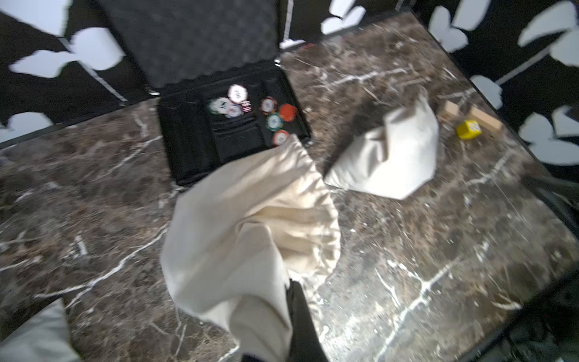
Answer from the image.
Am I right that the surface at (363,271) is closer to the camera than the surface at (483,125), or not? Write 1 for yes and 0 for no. 1
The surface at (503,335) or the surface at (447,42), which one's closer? The surface at (503,335)
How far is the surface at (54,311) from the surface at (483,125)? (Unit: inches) About 37.2 inches
